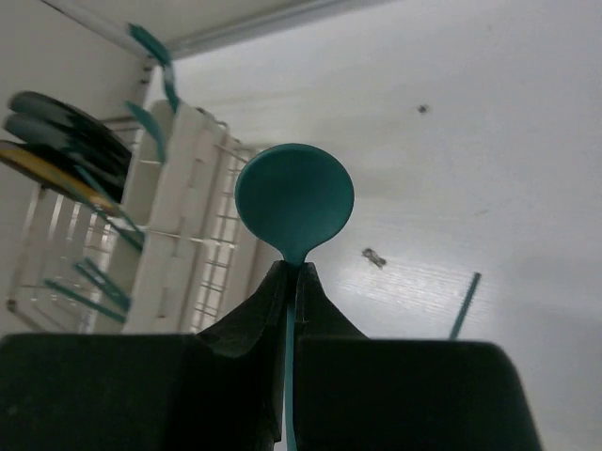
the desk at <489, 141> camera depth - 35.0 centimeters
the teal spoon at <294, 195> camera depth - 12.7 centimeters
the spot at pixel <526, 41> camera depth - 34.9 centimeters
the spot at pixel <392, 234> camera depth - 38.7 centimeters
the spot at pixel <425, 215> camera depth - 37.1 centimeters
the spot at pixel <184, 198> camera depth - 35.8 centimeters
